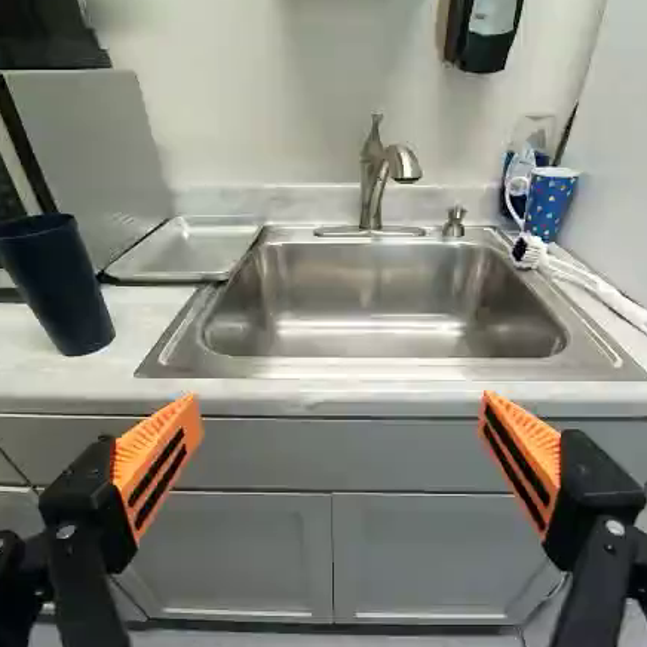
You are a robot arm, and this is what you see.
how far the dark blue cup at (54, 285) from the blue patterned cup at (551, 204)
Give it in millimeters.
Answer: They're about 849 mm apart.
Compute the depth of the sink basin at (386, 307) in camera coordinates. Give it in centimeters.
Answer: It's about 85.6 cm away.
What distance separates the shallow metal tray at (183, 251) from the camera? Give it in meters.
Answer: Roughly 0.746 m from the viewpoint.
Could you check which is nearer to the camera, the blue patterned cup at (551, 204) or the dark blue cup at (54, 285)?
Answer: The dark blue cup sits closer.
